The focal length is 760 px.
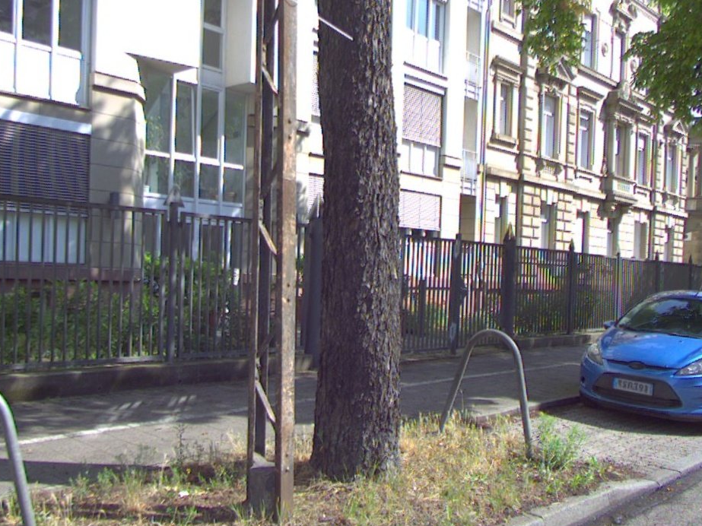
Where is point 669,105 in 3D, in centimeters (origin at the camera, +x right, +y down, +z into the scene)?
(686, -329, 1722)

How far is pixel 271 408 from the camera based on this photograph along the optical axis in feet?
24.6

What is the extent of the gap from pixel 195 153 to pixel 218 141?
3.16 m

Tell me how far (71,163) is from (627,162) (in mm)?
25834

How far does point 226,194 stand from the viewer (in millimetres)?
17930

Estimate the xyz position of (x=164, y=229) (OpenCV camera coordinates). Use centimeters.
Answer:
(-218, -37, 865)

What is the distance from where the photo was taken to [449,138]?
23428 mm

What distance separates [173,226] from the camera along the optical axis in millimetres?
8746

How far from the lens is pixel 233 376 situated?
928 centimetres

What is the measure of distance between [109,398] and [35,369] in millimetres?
807

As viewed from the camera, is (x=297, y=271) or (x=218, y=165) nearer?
(x=297, y=271)

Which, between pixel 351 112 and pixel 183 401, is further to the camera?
pixel 183 401

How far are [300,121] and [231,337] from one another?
5.71m

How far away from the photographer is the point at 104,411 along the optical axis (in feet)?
22.5

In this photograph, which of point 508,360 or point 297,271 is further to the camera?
point 508,360

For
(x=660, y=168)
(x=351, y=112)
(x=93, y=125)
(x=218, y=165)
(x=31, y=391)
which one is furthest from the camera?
(x=660, y=168)

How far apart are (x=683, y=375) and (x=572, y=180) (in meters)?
22.1

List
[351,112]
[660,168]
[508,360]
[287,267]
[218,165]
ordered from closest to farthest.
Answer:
[287,267] → [351,112] → [508,360] → [218,165] → [660,168]

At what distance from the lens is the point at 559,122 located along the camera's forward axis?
2885 centimetres

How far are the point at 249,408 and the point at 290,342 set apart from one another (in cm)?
352

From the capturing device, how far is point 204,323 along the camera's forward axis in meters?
13.2

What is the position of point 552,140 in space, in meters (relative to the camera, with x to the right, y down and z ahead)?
(7.38, -4.35, 28.97)

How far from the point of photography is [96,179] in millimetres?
14366
